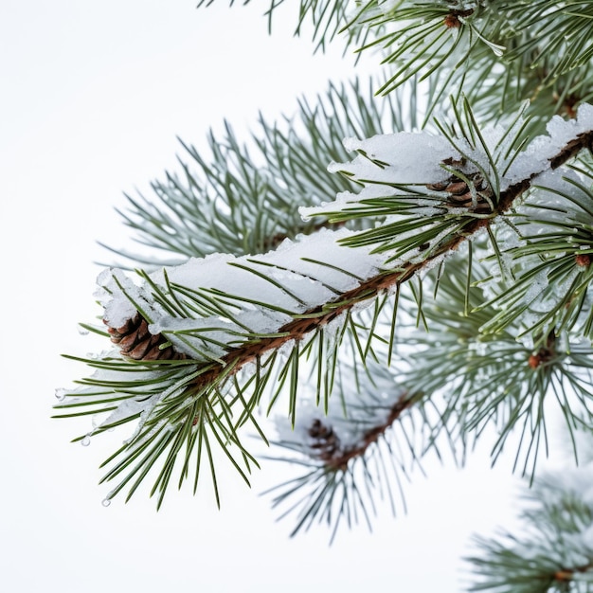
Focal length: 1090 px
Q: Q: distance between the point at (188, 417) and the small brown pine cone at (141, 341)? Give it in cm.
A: It comes to 4.9 cm.
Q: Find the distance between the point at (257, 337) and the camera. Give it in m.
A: Somewhere near 0.503 m.
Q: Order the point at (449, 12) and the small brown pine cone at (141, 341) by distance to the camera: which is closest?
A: The small brown pine cone at (141, 341) is closer.
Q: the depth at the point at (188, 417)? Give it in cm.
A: 51.7 cm or so.
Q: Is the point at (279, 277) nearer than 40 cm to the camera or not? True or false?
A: false
